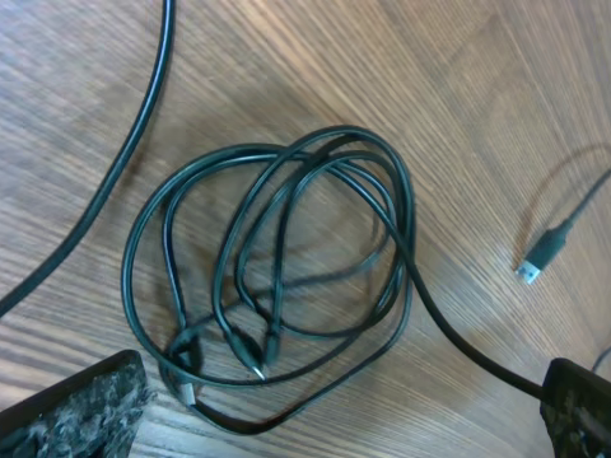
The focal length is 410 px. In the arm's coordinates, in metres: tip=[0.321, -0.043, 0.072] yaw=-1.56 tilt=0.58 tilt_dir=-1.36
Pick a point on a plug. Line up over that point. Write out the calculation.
Plug: at (545, 249)
Spot straight below the gripper: (229, 250)
Offset right in the image ≈ 0.214 m
Offset up in the image ≈ -0.044 m
Image right, in the arm's axes = (cos(yaw), sin(yaw)) = (cos(-1.56), sin(-1.56)) = (0.011, -1.000)
Image up, in the arm's axes = (-sin(yaw), cos(yaw)) = (1.000, 0.011)
Move = offset right × image right + offset up × image up = 0.214 × (0.011, -1.000) + (-0.044) × (1.000, 0.011) = (-0.042, -0.214) m
Target = tip + move = (0.321, -0.043) + (-0.042, -0.214) = (0.279, -0.257) m
Length of the move = √((-0.042)² + (-0.214)²) = 0.218 m
Already lined up (within 0.02 m)? 0.218 ≥ 0.02, so no
